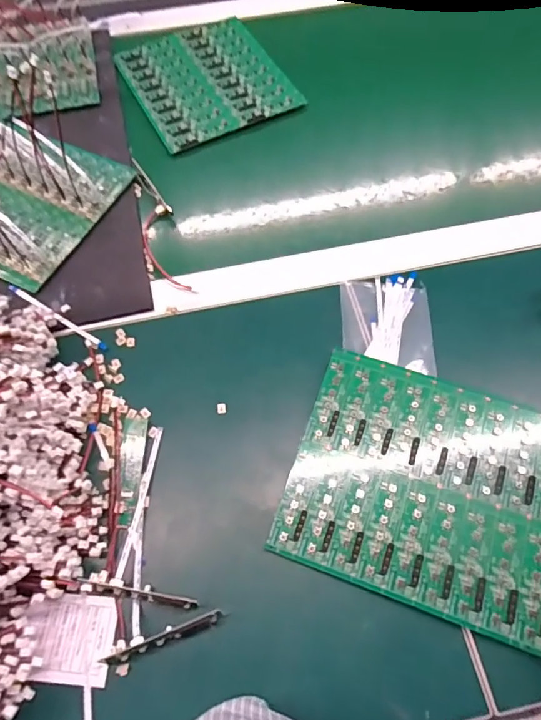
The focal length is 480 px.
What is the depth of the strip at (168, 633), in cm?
32.9
